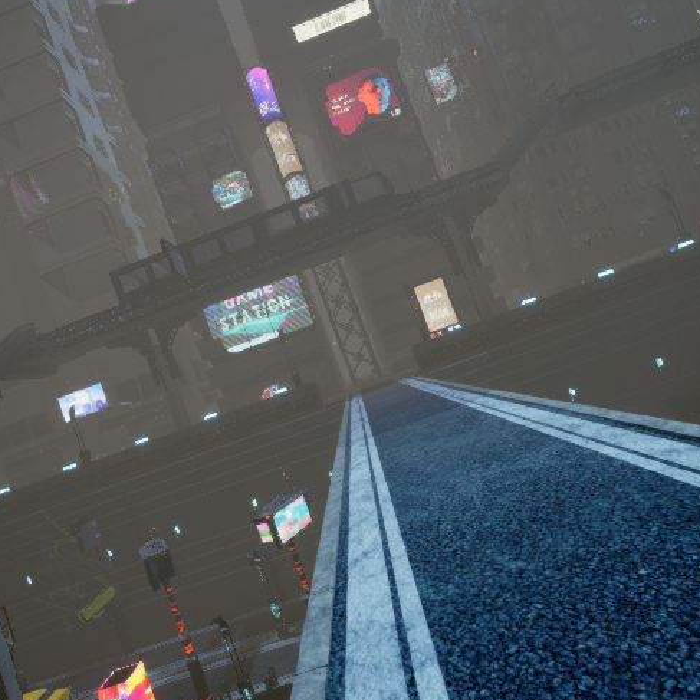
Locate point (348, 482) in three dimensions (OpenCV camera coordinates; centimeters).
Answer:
(-6, 266, 927)

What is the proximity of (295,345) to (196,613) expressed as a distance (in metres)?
23.4

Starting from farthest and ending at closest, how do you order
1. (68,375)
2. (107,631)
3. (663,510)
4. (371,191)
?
(68,375), (371,191), (107,631), (663,510)

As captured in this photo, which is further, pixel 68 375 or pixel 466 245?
pixel 68 375

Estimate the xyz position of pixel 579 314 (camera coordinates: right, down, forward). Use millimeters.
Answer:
(16033, -2523, 33721)

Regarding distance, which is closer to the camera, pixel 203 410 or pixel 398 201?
pixel 398 201

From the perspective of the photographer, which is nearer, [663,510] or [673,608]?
[673,608]

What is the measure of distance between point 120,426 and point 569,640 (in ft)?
173

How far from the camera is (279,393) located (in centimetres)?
3531

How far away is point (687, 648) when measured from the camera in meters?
2.75

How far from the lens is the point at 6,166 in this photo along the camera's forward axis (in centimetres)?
4921

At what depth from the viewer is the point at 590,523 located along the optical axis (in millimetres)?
4488

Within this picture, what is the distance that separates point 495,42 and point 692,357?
107 ft

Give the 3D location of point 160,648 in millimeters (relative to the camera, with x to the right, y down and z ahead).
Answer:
(-13519, 21203, 31518)

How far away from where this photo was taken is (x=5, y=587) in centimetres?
3289

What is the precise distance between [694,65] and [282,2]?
35.7 meters

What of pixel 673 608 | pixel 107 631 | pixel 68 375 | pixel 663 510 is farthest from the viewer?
pixel 68 375

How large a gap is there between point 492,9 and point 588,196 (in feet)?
63.6

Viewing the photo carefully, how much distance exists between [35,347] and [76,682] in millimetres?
23838

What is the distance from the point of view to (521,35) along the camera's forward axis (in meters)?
45.6

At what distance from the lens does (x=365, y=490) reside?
8.12 m

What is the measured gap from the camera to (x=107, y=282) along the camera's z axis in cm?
4935

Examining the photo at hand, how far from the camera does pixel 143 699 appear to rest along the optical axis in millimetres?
26044
